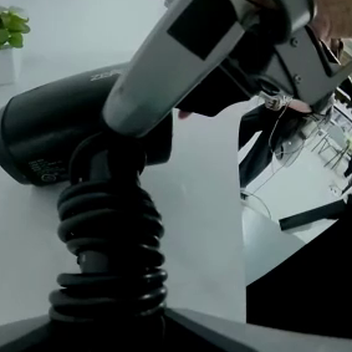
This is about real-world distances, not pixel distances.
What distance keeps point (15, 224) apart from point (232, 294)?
0.21 meters

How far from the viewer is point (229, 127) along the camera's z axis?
321 mm

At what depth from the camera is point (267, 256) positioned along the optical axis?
1329 mm

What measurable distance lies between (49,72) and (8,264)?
1.131 ft

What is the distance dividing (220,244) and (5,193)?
8.62 inches

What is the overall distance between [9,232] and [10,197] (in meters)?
0.04

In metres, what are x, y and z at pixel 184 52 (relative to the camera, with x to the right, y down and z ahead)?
(0.006, -0.046, 0.069)

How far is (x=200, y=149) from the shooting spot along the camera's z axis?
0.26m

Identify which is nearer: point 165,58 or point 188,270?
point 165,58

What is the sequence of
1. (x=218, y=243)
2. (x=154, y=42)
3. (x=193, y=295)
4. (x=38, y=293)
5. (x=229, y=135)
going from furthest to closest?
(x=229, y=135), (x=218, y=243), (x=193, y=295), (x=38, y=293), (x=154, y=42)

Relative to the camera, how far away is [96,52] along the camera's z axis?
0.38m

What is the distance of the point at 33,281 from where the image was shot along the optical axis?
102 millimetres

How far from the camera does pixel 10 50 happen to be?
8.66 inches

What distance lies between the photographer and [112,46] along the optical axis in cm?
42.2

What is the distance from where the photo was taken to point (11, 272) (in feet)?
0.32

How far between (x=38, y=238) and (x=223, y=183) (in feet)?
0.68

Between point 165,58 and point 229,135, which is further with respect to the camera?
point 229,135

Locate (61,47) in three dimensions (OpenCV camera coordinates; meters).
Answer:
(-0.241, -0.323, 0.362)

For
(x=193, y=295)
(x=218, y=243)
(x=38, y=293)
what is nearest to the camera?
(x=38, y=293)

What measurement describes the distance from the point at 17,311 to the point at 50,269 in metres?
0.04

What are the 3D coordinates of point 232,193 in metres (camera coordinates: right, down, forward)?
(0.065, 0.019, 0.226)

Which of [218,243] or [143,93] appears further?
[218,243]

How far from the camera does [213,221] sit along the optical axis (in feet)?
0.63
